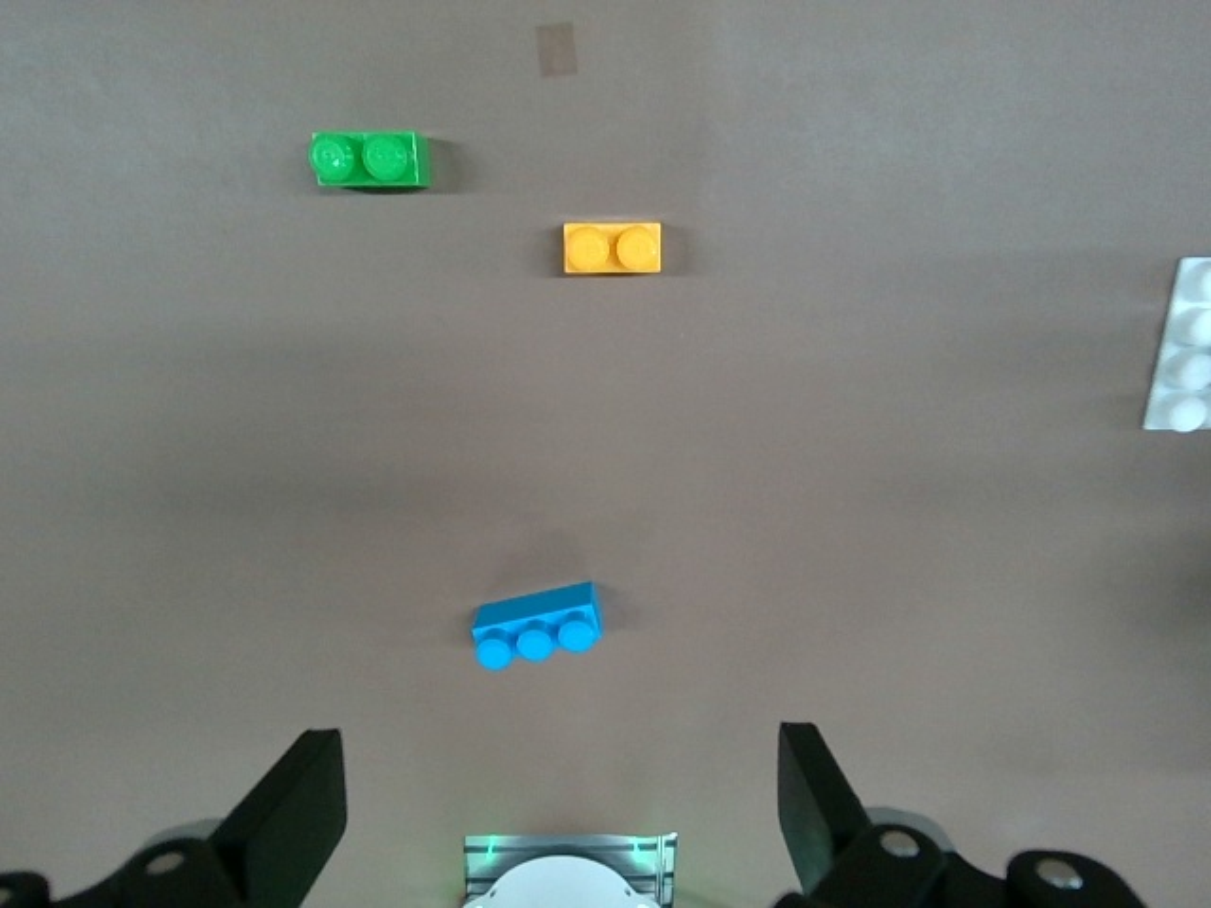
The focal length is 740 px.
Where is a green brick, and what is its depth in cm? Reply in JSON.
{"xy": [347, 159], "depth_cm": 43.7}
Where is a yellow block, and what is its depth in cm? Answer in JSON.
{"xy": [595, 246], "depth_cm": 46.0}
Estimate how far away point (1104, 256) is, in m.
0.514
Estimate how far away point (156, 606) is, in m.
0.586
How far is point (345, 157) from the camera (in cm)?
43.6
